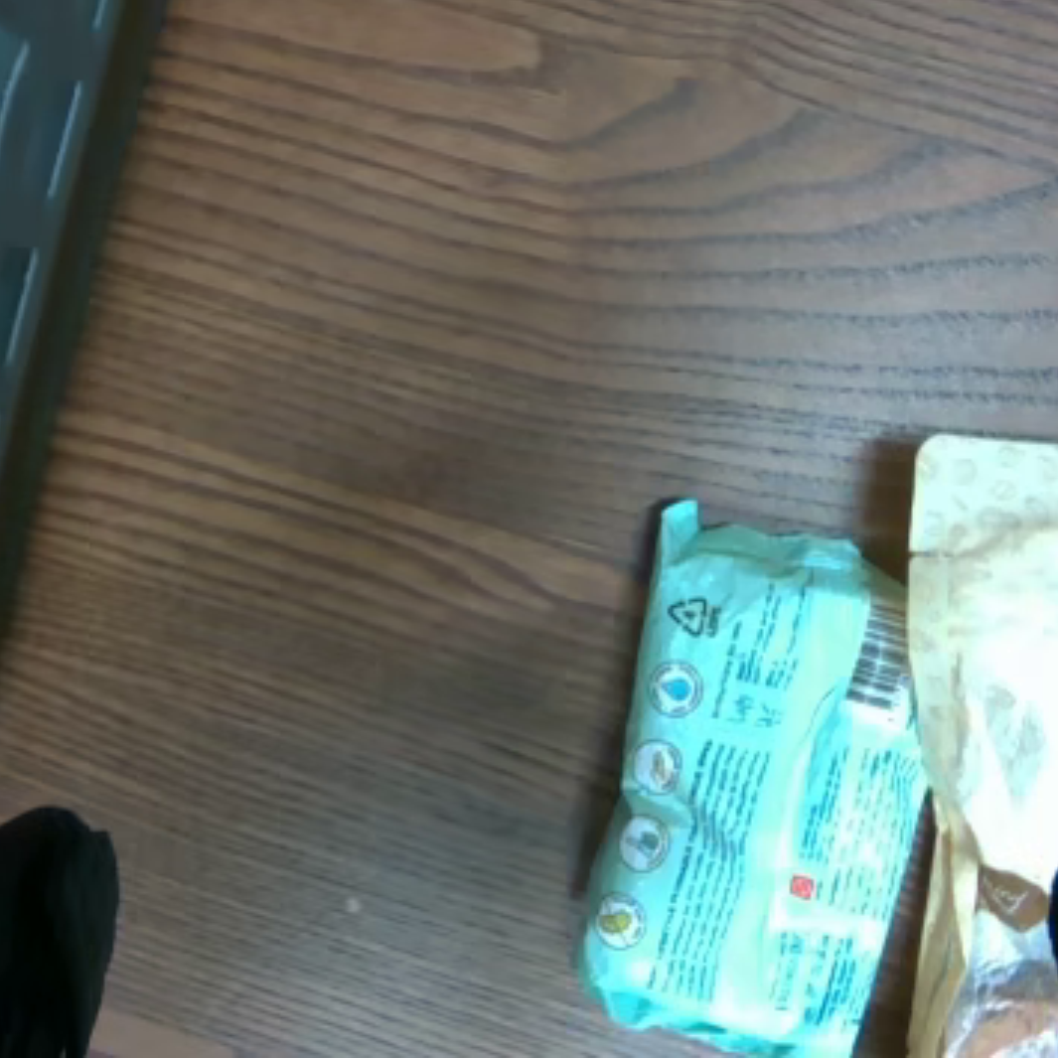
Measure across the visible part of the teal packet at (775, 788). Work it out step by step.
Actual size ≈ 7.0 cm
Edges: (627, 759), (917, 816)
Apparent size = √((917 − 627)² + (816 − 759)²) = 296 px
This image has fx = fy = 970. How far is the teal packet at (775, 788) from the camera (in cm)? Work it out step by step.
Distance from the camera = focal length × actual size ÷ apparent size = 970 × 7.0 ÷ 296 = 22.9 cm
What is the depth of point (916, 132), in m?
0.24
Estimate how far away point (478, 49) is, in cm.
24.1
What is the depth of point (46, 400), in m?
0.24
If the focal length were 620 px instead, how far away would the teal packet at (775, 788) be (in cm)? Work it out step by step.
Distance from the camera = focal length × actual size ÷ apparent size = 620 × 7.0 ÷ 296 = 14.7 cm
